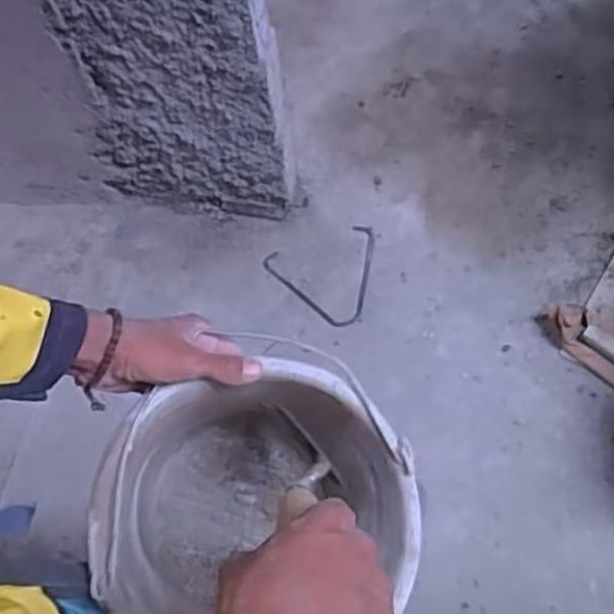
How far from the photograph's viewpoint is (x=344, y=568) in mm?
369

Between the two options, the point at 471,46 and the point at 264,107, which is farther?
the point at 471,46

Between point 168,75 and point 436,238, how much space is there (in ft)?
1.94

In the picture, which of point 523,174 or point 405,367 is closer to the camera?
point 405,367

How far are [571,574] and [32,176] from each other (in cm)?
123.6

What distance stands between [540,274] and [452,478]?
425mm

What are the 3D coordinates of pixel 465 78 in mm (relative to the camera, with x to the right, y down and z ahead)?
(360, -517, 1656)

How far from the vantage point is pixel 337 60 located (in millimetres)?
1756

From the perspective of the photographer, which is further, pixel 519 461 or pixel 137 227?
pixel 137 227

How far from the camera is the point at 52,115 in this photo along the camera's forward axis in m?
1.36

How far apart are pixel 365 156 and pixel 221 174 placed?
0.34 m

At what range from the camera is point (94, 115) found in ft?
4.44

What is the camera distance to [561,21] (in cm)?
175.4

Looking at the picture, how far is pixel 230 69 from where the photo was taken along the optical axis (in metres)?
1.21

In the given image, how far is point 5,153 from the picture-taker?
57.93 inches

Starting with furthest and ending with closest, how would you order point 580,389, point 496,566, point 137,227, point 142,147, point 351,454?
point 137,227, point 142,147, point 580,389, point 496,566, point 351,454

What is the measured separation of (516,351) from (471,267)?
190mm

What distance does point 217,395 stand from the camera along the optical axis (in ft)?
1.92

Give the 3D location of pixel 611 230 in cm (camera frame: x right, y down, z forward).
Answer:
(59.6, -15.1, 143.6)

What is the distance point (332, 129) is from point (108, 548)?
4.203 feet

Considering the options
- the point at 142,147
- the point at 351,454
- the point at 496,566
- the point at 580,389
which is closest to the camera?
the point at 351,454

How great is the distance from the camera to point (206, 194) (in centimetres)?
151.4

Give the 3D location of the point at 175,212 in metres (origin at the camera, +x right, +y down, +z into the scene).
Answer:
(-0.277, -0.199, 1.564)
